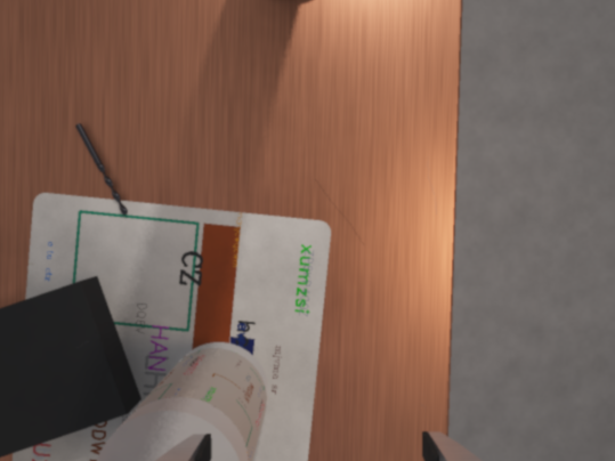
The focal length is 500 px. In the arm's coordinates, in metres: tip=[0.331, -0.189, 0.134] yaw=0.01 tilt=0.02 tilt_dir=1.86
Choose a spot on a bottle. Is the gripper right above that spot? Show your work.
Bottle: pixel (185, 407)
Spot straight below the gripper: (317, 307)
Gap right in the picture: about -0.061 m
Gap up in the picture: about -0.024 m
Picture right, in the arm's axes = (cos(yaw), sin(yaw)) = (cos(0.01), sin(0.01)) = (1.000, 0.010)
Picture up, in the arm's axes = (-sin(yaw), cos(yaw)) = (-0.010, 1.000)
Move = gap right * picture right + gap up * picture up = -0.061 * (1.000, 0.010) + (-0.024) * (-0.010, 1.000) = (-0.061, -0.025) m
Goal = tip + move = (0.331, -0.189) + (-0.061, -0.025) = (0.270, -0.214) m
Distance to move = sqrt((-0.061)^2 + (-0.025)^2) = 0.066 m
Lined up (within 0.02 m)? 0.066 >= 0.02, so no
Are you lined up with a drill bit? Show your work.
Drill bit: pixel (99, 166)
Spot straight below the gripper: (317, 307)
Gap right in the picture: about -0.147 m
Gap up in the picture: about 0.097 m
Picture right, in the arm's axes = (cos(yaw), sin(yaw)) = (cos(0.01), sin(0.01)) = (1.000, 0.010)
Picture up, in the arm's axes = (-sin(yaw), cos(yaw)) = (-0.010, 1.000)
Move = gap right * picture right + gap up * picture up = -0.147 * (1.000, 0.010) + 0.097 * (-0.010, 1.000) = (-0.148, 0.096) m
Goal = tip + move = (0.331, -0.189) + (-0.148, 0.096) = (0.183, -0.093) m
Distance to move = sqrt((-0.148)^2 + 0.096^2) = 0.176 m
Lined up (within 0.02 m)? 0.176 >= 0.02, so no
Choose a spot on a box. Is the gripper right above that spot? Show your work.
Box: pixel (40, 371)
Spot straight below the gripper: (317, 307)
Gap right in the picture: about -0.176 m
Gap up in the picture: about -0.035 m
Picture right, in the arm's axes = (cos(yaw), sin(yaw)) = (cos(0.01), sin(0.01)) = (1.000, 0.010)
Picture up, in the arm's axes = (-sin(yaw), cos(yaw)) = (-0.010, 1.000)
Move = gap right * picture right + gap up * picture up = -0.176 * (1.000, 0.010) + (-0.035) * (-0.010, 1.000) = (-0.176, -0.037) m
Goal = tip + move = (0.331, -0.189) + (-0.176, -0.037) = (0.155, -0.226) m
Distance to move = sqrt((-0.176)^2 + (-0.037)^2) = 0.180 m
Lined up (within 0.02 m)? 0.180 >= 0.02, so no
